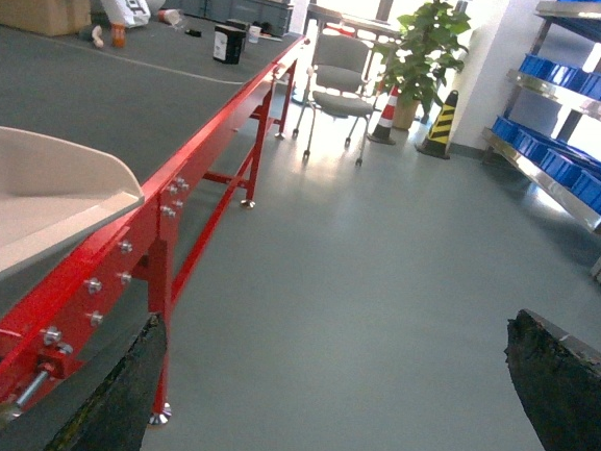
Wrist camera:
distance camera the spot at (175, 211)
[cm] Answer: The depth is 79.2 centimetres.
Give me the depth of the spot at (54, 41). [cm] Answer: Somewhere near 146.7 centimetres.
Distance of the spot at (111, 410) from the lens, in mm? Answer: Estimated at 74 millimetres.
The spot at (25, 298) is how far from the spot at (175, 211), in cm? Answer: Looks like 37.8 centimetres.
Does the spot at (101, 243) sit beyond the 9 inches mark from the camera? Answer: Yes
